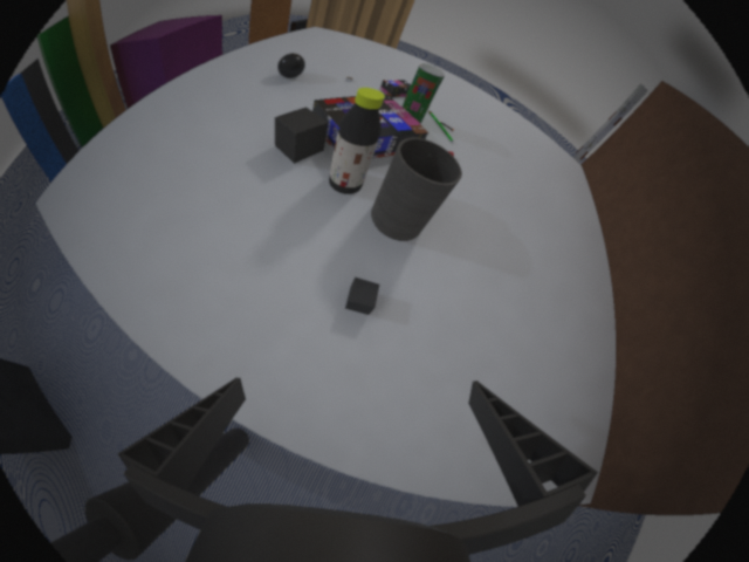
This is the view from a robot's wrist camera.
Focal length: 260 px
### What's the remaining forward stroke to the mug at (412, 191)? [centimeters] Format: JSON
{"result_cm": 17.5}

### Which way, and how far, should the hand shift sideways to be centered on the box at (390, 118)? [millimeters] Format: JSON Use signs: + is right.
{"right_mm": 37}

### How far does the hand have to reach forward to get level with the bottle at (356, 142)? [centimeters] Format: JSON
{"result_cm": 19.5}

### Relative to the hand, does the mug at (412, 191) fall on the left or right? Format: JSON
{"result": "right"}

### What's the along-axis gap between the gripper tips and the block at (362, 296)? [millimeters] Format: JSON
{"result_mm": 162}

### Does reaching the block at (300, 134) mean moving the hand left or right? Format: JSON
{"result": "left"}

